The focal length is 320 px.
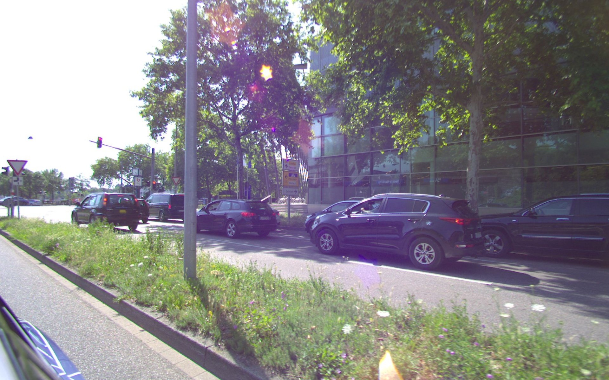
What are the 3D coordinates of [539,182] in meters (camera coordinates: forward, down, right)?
(18.86, -0.39, 14.30)

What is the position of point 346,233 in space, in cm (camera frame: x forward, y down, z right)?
(817, 112, 121)

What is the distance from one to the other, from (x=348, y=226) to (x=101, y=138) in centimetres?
2347

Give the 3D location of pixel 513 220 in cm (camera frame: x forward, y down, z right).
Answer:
(846, 83, 570)

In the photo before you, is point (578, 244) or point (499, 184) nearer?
point (578, 244)

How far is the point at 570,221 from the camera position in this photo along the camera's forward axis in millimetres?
7729

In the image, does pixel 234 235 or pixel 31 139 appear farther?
pixel 31 139

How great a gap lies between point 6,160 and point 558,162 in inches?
1125

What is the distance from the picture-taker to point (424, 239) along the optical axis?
6.73 meters

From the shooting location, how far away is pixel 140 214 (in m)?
13.9

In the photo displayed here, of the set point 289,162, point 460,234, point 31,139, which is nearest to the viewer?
point 460,234

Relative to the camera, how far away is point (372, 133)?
18046mm

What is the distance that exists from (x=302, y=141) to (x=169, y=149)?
41.1 meters

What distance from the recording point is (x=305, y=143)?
22450 millimetres

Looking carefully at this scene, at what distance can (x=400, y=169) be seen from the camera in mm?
24659

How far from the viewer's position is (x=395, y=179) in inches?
2874

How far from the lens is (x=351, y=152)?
2758cm

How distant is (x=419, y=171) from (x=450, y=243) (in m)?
18.2

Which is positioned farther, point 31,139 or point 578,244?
point 31,139

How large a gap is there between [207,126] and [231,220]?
1414 cm

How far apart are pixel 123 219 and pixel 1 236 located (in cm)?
392

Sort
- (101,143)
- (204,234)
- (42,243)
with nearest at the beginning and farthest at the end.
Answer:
1. (42,243)
2. (204,234)
3. (101,143)

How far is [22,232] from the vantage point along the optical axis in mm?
10578
